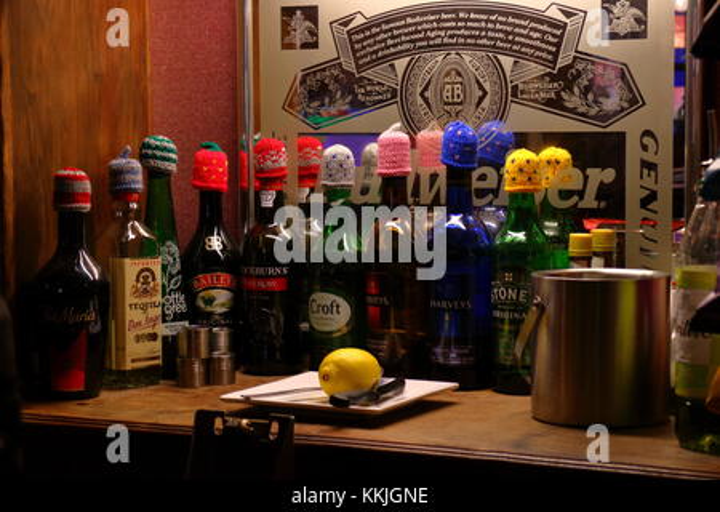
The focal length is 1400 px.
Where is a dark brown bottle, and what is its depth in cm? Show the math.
Pixel: (66, 308)
Endpoints: (60, 397), (76, 170)
Size in the image = √((76 − 60)² + (397 − 170)²) = 228 px
Actual size ≈ 26.5 cm
Distance = focal length × actual size / size in the image = 1400 × 26.5 / 228 = 162.7 cm
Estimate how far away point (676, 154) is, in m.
1.811
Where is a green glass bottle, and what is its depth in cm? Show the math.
Pixel: (516, 271)
Endpoints: (506, 392), (525, 149)
Size in the image = √((525 − 506)² + (392 − 149)²) = 244 px
Actual size ≈ 29.0 cm
Distance = focal length × actual size / size in the image = 1400 × 29.0 / 244 = 166.4 cm
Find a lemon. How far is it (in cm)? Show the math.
Pixel: (349, 372)
Endpoints: (317, 375), (380, 367)
Size in the image = √((380 − 317)² + (375 − 367)²) = 64 px
Actual size ≈ 7.0 cm
Distance = focal length × actual size / size in the image = 1400 × 7.0 / 64 = 153.1 cm
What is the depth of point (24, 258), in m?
1.667
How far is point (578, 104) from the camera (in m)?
1.842
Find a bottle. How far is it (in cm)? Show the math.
Pixel: (463, 276)
Endpoints: (460, 122), (463, 388)
Size in the image = √((463 − 460)² + (388 − 122)²) = 266 px
Actual size ≈ 31.6 cm
Distance = focal length × actual size / size in the image = 1400 × 31.6 / 266 = 166.3 cm
